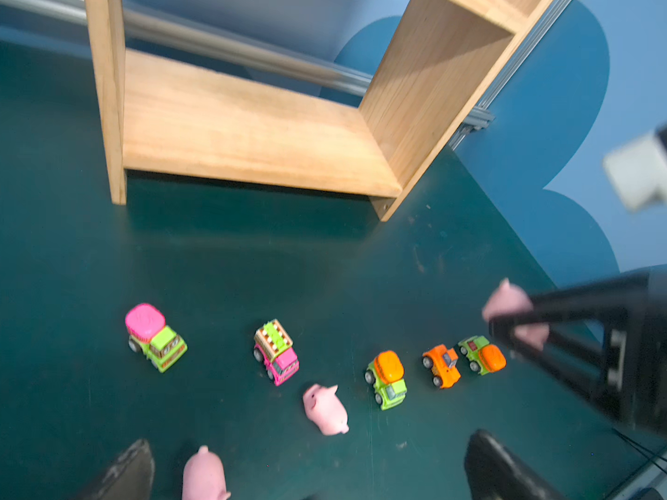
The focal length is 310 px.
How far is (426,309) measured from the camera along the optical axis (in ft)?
1.497

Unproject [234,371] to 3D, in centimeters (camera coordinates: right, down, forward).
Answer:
(-9.6, 11.0, 28.5)

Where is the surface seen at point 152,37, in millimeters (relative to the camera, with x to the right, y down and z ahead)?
(-258, -279, 439)

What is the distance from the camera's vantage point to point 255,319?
32.7cm

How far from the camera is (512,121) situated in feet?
2.582

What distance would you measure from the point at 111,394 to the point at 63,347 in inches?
2.19

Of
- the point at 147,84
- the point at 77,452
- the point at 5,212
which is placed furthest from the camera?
the point at 147,84

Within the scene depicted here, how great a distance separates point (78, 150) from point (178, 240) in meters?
0.161

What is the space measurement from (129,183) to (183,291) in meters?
0.150

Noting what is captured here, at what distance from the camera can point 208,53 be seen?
47.9 cm

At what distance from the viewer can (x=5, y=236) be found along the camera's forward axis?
0.262 meters

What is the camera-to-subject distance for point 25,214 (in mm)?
280

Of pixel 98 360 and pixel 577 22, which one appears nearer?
pixel 98 360

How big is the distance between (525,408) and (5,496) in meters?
0.538

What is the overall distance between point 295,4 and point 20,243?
0.505 metres

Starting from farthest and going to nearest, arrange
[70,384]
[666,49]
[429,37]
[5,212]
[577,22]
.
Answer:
[577,22], [666,49], [429,37], [5,212], [70,384]

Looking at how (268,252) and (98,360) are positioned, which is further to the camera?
(268,252)

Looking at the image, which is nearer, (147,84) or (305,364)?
(305,364)

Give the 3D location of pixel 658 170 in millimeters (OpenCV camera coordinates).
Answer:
(146, -33, 158)

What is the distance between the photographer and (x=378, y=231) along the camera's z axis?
51.1 centimetres

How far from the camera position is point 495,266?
610 millimetres

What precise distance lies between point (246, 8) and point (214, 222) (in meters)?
0.346

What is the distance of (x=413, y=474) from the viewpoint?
1.008 ft
